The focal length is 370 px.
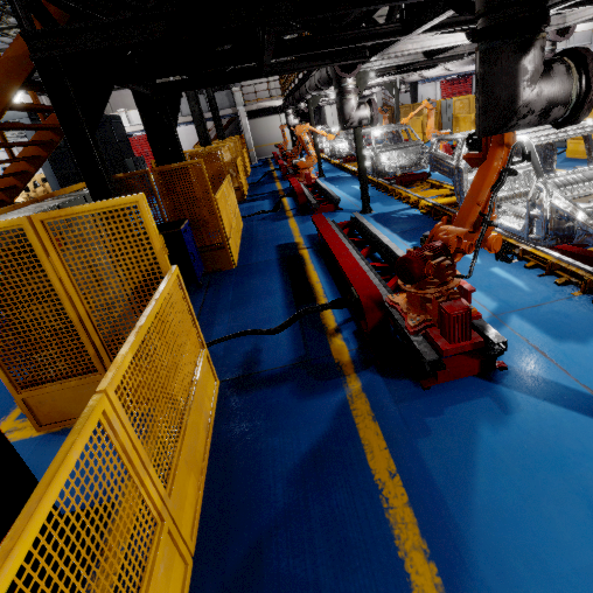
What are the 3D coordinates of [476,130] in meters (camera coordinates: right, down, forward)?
(1.53, -1.41, 3.00)

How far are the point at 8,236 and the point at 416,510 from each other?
14.4 ft

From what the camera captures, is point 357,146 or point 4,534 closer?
point 4,534

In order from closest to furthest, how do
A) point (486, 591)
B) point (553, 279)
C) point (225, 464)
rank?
point (486, 591) → point (225, 464) → point (553, 279)

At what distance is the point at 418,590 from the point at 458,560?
0.31 meters

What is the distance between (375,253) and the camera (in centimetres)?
723

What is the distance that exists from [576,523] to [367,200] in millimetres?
8623

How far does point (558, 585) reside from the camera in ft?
6.72

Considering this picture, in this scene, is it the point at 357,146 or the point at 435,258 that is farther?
the point at 357,146

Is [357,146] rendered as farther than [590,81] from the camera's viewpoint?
Yes

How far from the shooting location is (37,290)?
13.6 ft

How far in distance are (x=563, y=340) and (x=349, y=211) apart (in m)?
7.45

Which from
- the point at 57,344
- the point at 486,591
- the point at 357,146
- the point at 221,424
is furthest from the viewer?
the point at 357,146

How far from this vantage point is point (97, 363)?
4124 millimetres

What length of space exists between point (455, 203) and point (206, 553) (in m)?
8.67

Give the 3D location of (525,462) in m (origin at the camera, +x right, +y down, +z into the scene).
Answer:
(1.75, 1.26, 2.73)

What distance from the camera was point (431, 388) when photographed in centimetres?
365

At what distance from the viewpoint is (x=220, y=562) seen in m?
2.64

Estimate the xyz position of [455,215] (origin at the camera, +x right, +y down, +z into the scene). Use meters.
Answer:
(1.76, -0.90, 3.96)

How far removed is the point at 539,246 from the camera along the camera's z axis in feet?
17.8

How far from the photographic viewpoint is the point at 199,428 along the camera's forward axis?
11.5ft

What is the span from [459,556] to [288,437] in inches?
65.1

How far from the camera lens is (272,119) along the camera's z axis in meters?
32.1
